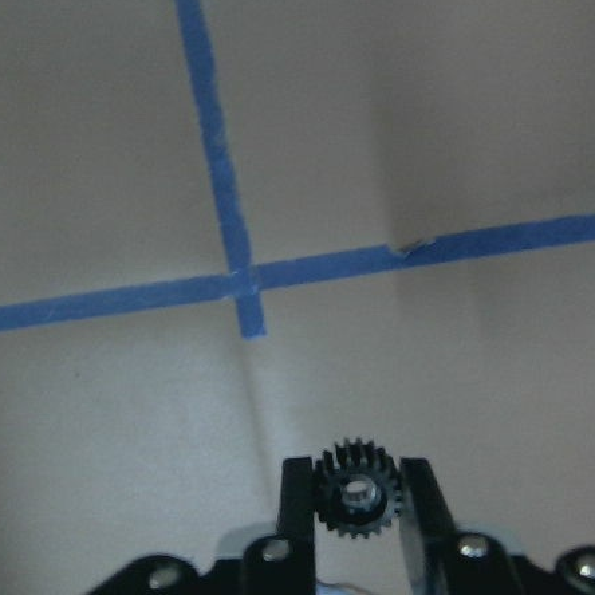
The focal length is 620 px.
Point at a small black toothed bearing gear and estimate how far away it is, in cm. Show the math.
Position in the image: (358, 495)
Edges: (355, 441), (360, 535)
Size in pixels = sqrt((360 - 355)^2 + (535 - 441)^2) = 94 px
Actual size: about 2.1 cm
Distance from the camera = focal length * actual size / size in pixels = 620 * 2.1 / 94 = 13.9 cm
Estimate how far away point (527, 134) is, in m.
0.213
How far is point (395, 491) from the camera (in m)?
0.142
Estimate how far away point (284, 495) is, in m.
0.136
